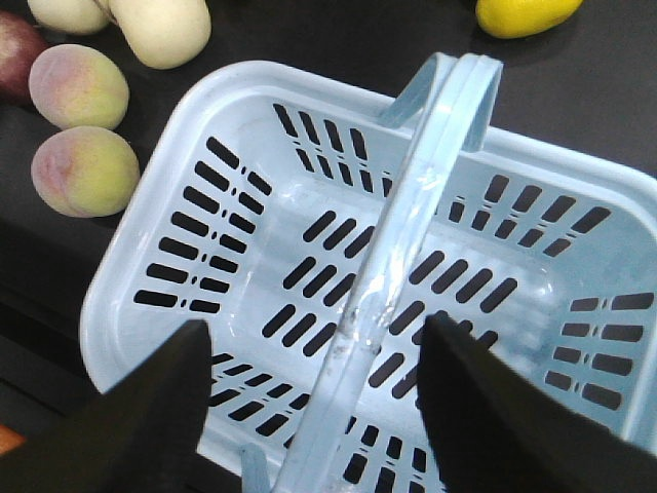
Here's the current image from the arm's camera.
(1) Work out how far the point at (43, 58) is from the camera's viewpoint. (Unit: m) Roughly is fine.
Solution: 0.43 m.
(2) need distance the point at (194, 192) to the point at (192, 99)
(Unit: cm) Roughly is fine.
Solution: 6 cm.
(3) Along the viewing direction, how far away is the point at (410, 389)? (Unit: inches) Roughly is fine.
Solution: 14 in.
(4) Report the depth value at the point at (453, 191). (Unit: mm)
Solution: 309 mm.
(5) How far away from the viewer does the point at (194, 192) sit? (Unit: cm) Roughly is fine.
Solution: 32 cm.
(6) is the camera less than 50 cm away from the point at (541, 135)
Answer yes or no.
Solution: Yes.
